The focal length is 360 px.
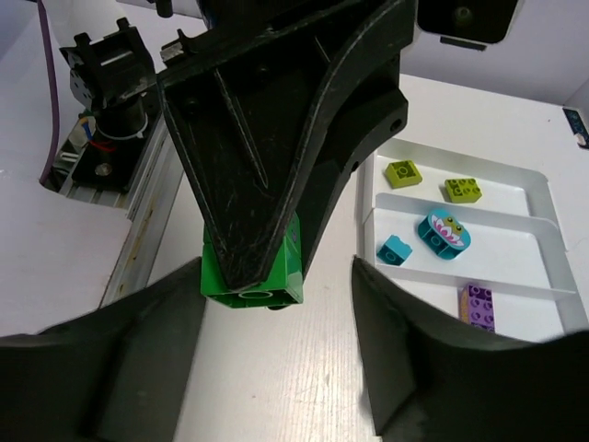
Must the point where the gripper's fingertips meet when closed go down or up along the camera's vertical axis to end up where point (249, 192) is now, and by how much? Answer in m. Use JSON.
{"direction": "up", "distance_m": 0.028}

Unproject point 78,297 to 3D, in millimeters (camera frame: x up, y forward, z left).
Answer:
(-75, 378, 229)

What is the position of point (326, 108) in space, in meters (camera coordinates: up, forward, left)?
(0.042, 0.128, -0.011)

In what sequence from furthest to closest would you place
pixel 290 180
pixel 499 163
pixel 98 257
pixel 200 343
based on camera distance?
pixel 499 163 > pixel 98 257 > pixel 200 343 > pixel 290 180

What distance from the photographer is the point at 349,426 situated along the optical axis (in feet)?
1.176

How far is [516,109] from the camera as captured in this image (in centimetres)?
67.6

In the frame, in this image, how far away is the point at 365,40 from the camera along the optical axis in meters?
0.128

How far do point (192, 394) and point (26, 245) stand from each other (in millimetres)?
251

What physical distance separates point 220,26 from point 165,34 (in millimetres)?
579

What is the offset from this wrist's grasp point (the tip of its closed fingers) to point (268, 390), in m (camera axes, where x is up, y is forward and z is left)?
(-0.150, 0.214, 0.021)

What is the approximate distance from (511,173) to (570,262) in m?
0.154

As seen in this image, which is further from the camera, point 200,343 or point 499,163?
point 499,163

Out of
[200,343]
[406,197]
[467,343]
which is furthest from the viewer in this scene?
[406,197]

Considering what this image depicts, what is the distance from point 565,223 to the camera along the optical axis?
545 mm

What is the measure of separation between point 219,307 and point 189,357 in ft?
0.925

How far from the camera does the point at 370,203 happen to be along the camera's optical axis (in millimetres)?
467

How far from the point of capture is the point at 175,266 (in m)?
0.417

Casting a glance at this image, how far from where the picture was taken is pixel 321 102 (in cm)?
12.5

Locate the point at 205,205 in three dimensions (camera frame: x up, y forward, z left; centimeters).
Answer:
(0.7, 12.8, 3.2)

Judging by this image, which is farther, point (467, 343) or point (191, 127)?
point (191, 127)

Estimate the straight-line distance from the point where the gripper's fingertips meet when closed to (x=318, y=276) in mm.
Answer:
293

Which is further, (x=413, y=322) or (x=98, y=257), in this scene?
(x=98, y=257)

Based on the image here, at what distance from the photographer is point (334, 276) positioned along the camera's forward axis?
0.441 meters

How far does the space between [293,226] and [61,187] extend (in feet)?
1.377

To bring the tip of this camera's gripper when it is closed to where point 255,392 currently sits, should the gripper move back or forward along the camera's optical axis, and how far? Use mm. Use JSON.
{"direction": "forward", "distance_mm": 212}

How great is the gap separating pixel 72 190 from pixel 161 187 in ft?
0.346

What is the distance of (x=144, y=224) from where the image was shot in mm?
443
